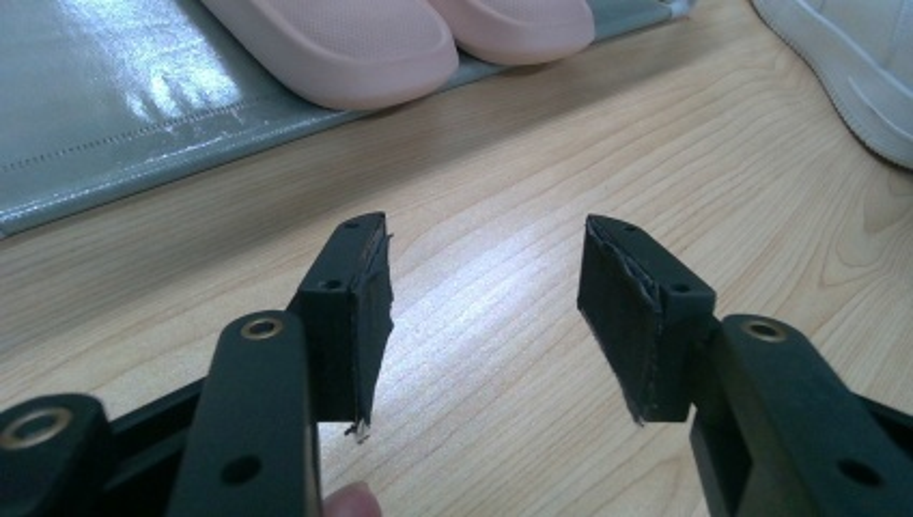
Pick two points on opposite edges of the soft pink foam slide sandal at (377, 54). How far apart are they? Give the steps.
Physical size ≈ 9.3 cm
Edge pixels: (253, 54), (455, 54)
Size in the image = 455 - 253 = 202 px
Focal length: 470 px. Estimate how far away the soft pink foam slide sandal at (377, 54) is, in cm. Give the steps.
Distance = focal length × physical size / size in the image = 470 × 9.3 / 202 = 21.6 cm
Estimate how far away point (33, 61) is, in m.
0.201
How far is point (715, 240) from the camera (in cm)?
24.1
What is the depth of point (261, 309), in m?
0.166
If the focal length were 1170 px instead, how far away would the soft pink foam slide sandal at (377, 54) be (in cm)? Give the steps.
Distance = focal length × physical size / size in the image = 1170 × 9.3 / 202 = 53.9 cm
